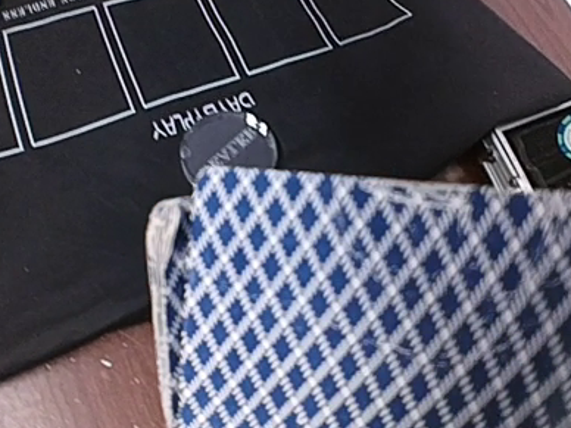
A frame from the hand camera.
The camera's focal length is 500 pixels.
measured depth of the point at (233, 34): 346 millimeters
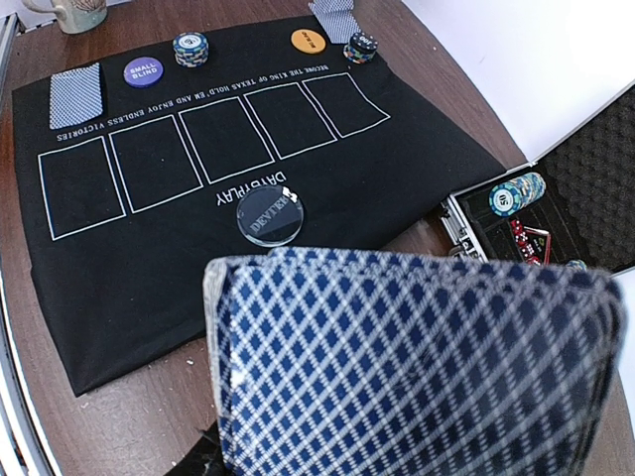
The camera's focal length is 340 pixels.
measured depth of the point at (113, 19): 346 millimeters
